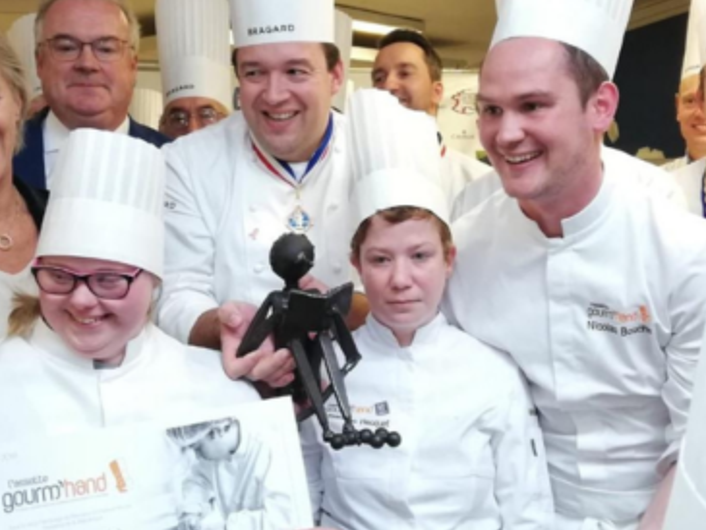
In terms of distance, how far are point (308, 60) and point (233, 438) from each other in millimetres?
1103

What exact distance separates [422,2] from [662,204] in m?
5.84

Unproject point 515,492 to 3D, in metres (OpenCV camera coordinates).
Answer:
(0.26, 0.37, 1.69)

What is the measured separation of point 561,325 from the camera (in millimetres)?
1736

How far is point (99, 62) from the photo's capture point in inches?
99.2

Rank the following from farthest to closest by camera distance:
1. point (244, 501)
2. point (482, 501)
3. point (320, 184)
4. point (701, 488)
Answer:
point (320, 184) > point (482, 501) > point (244, 501) > point (701, 488)

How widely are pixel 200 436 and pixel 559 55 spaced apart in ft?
2.92

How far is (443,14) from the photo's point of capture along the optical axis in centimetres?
769

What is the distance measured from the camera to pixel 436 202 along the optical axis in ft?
5.84

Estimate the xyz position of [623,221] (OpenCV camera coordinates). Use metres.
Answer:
(0.45, -0.07, 1.73)

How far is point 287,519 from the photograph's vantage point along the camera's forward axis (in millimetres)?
1302

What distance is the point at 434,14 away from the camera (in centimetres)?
769

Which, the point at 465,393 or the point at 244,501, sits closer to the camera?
the point at 244,501

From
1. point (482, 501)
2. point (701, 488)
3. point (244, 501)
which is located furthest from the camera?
point (482, 501)

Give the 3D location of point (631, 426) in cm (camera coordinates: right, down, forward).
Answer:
(46, 27, 174)

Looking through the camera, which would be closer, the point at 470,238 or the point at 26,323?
the point at 26,323

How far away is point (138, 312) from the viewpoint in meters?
1.48

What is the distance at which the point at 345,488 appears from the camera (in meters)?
1.66

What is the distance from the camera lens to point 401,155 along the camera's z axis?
1798 mm

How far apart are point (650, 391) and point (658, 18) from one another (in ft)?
17.1

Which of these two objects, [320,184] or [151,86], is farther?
[151,86]

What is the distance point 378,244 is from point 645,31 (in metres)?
5.46

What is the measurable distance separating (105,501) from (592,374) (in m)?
0.89
